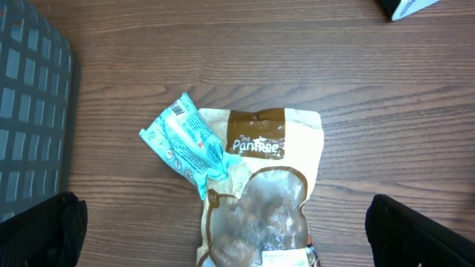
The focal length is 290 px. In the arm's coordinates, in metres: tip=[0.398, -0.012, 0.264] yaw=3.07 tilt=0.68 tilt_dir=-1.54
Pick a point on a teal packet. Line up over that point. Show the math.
Teal packet: at (179, 137)
Spot straight below the gripper: (233, 183)
Error right in the picture ≈ -0.062 m
Error up in the picture ≈ 0.051 m
Picture right, in the arm's axes = (cos(yaw), sin(yaw)) = (cos(3.07), sin(3.07)) = (-0.997, 0.072)
Picture up, in the arm's axes = (-sin(yaw), cos(yaw)) = (-0.072, -0.997)
Move = error right × picture right + error up × picture up = -0.062 × (-0.997, 0.072) + 0.051 × (-0.072, -0.997) = (0.058, -0.055) m
Target = tip + move = (0.398, -0.012) + (0.058, -0.055) = (0.456, -0.067) m
Length of the move = √(0.058² + (-0.055)²) = 0.080 m
Already lined up (within 0.02 m)? 0.080 ≥ 0.02, so no
